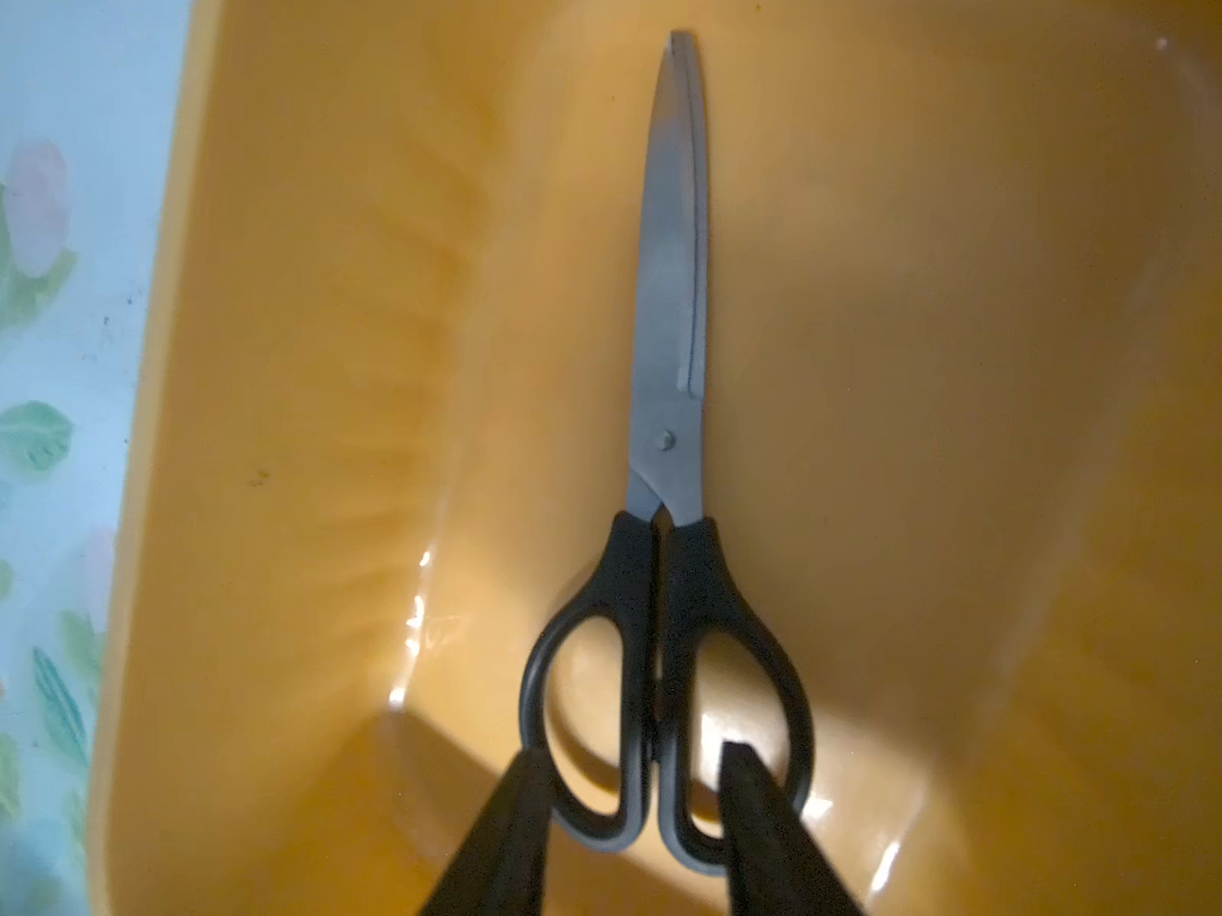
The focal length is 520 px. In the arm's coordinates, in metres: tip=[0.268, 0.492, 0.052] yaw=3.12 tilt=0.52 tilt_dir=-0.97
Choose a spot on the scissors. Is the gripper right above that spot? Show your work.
Scissors: pixel (708, 606)
Spot straight below the gripper: (654, 713)
Offset right in the picture ≈ 0.012 m
Offset up in the picture ≈ 0.022 m
Picture right, in the arm's axes = (cos(yaw), sin(yaw)) = (cos(3.12), sin(3.12)) = (-1.000, 0.022)
Picture up, in the arm's axes = (-sin(yaw), cos(yaw)) = (-0.022, -1.000)
Move = offset right × picture right + offset up × picture up = 0.012 × (-1.000, 0.022) + 0.022 × (-0.022, -1.000) = (-0.012, -0.022) m
Target = tip + move = (0.268, 0.492) + (-0.012, -0.022) = (0.256, 0.470) m
Length of the move = √((-0.012)² + (-0.022)²) = 0.025 m
Lined up (within 0.02 m)? 0.025 ≥ 0.02, so no
